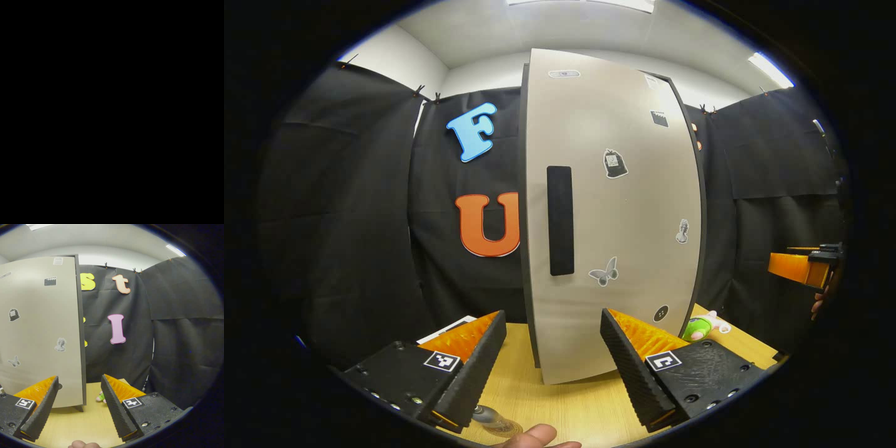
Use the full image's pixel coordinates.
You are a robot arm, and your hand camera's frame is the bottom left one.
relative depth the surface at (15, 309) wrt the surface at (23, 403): 17.2 cm.
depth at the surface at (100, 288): 91.3 cm.
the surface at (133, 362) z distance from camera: 105.4 cm.
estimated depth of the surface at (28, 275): 21.2 cm.
